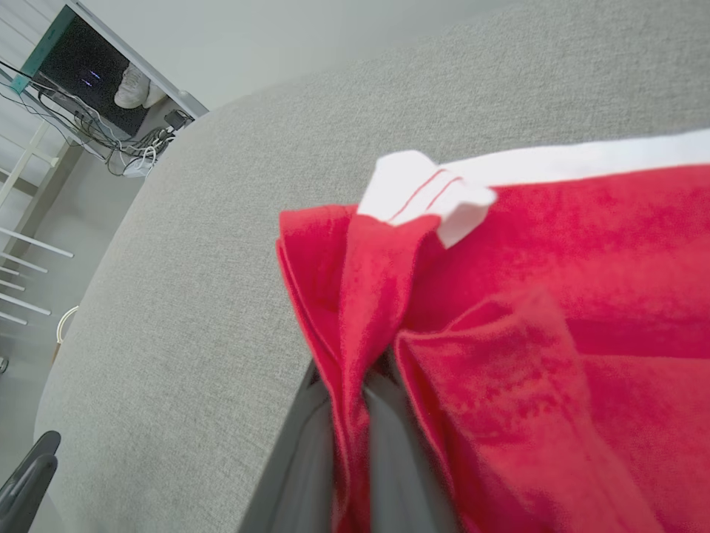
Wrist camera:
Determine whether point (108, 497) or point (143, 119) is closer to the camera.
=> point (108, 497)
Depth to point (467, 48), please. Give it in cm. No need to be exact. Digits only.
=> 25
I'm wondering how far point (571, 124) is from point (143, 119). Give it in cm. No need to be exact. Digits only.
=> 191
